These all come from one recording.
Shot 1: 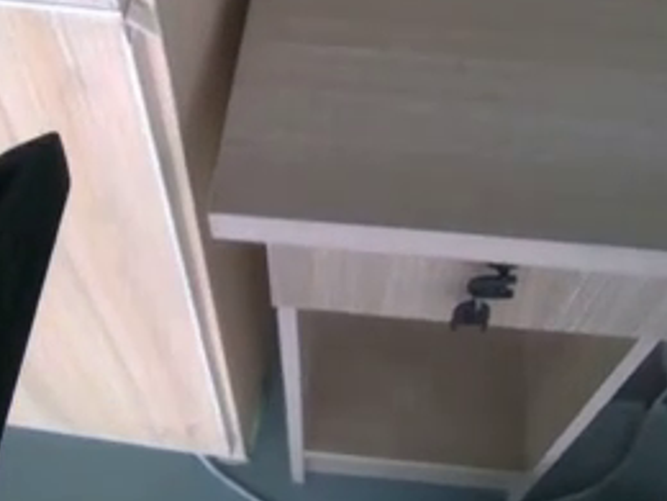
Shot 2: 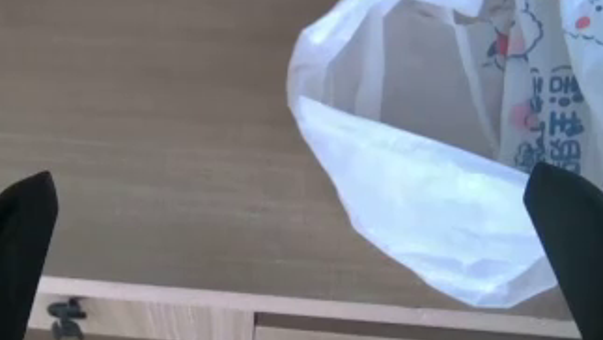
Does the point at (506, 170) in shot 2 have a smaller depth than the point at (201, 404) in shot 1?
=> yes
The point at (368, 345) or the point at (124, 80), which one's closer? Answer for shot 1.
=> the point at (124, 80)
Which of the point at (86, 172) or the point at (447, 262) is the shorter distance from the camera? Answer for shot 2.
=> the point at (447, 262)
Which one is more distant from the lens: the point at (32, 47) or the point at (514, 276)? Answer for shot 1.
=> the point at (514, 276)
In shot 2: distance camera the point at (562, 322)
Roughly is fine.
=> 45 centimeters
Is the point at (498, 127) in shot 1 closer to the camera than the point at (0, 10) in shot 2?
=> yes
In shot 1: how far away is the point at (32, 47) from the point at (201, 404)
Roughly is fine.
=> 52 centimeters
